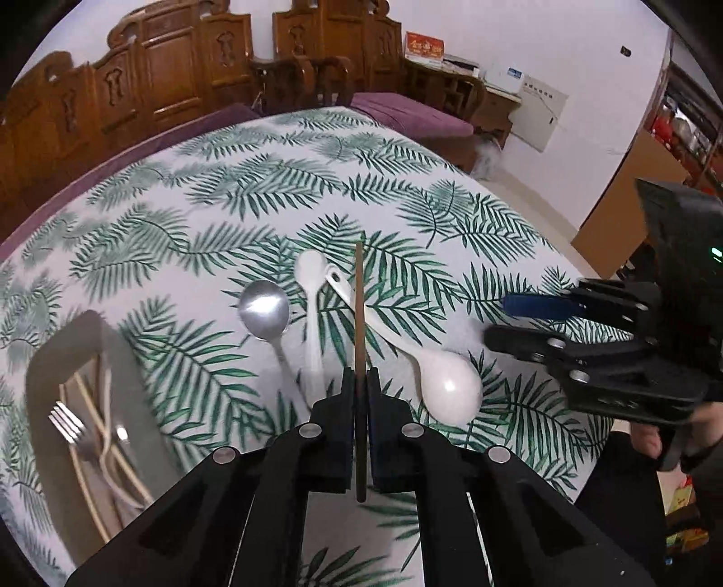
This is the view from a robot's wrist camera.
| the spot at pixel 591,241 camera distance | 118 centimeters |
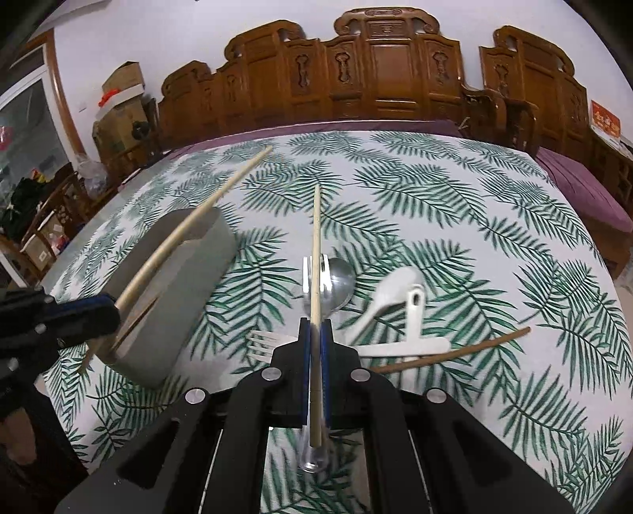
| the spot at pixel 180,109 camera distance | 134 centimeters |
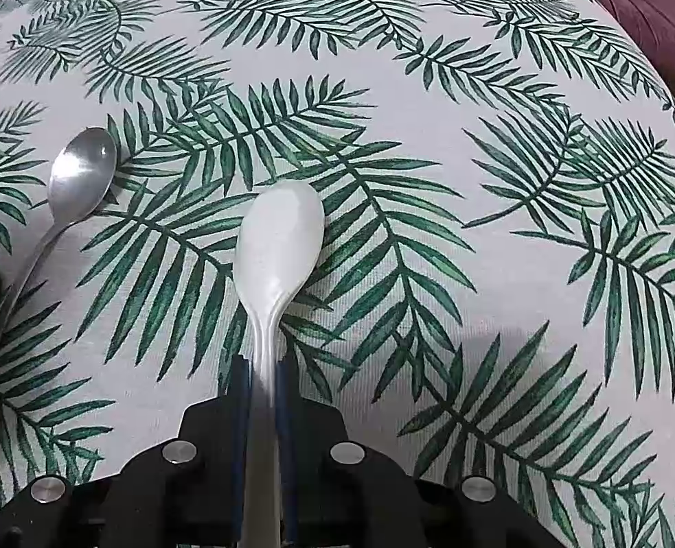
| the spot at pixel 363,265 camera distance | 16 centimeters |
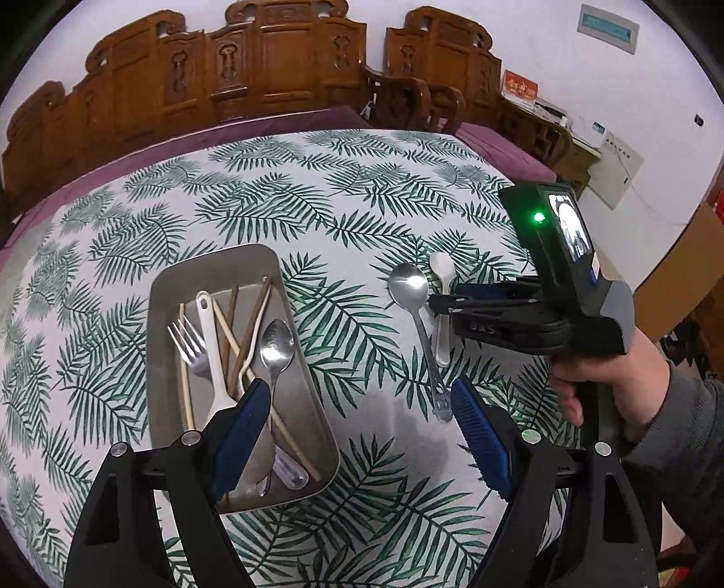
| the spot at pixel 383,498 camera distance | 17 centimeters |
